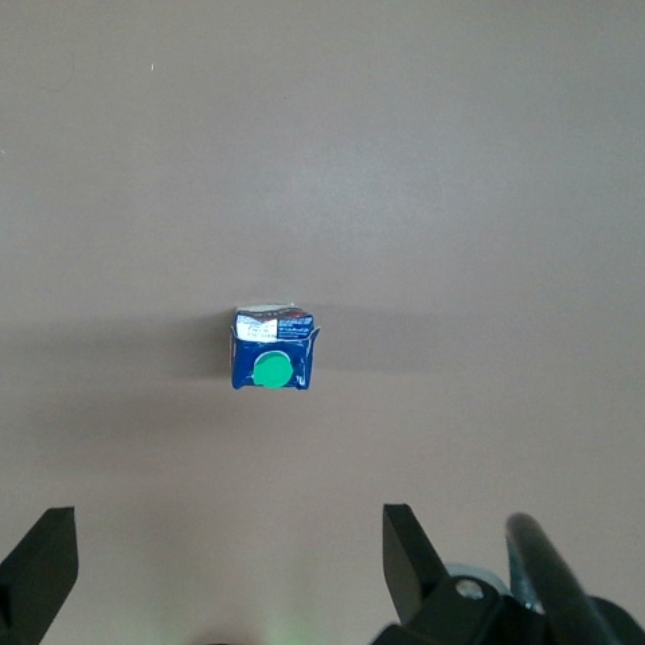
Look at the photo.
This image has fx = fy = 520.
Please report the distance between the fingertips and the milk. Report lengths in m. About 0.285 m.
